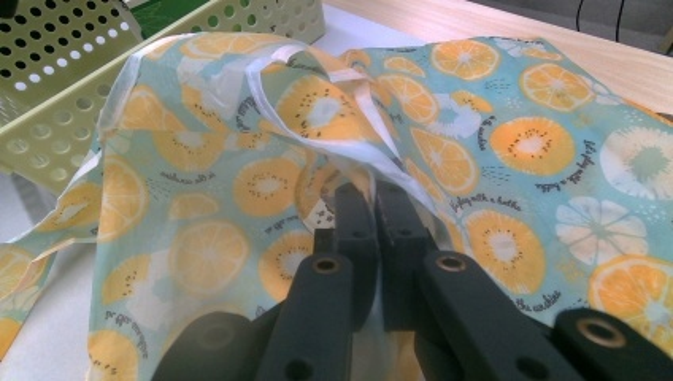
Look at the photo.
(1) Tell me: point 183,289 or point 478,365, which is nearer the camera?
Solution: point 478,365
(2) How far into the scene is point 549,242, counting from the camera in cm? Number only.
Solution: 17.8
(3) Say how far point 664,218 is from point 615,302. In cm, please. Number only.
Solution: 5.4
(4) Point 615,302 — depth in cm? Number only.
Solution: 15.8
